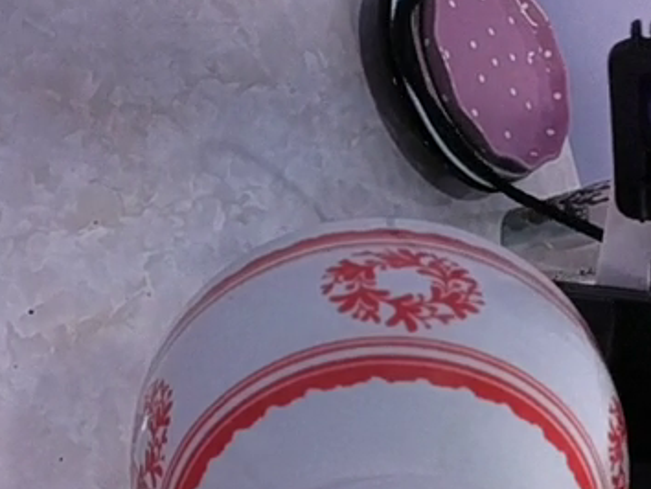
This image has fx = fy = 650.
Query: Find a bowl and give the pixel. Not visible? Then just say unknown.
Result: <387, 405>
Query: how far away is pixel <186, 274> from the camera in this shot
Measure in inches.
Result: Around 13.7 inches
Query: How far away from the viewer does pixel <221, 293> sit (inches)?
Result: Around 4.8 inches
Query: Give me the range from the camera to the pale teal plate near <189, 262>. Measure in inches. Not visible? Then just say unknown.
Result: unknown
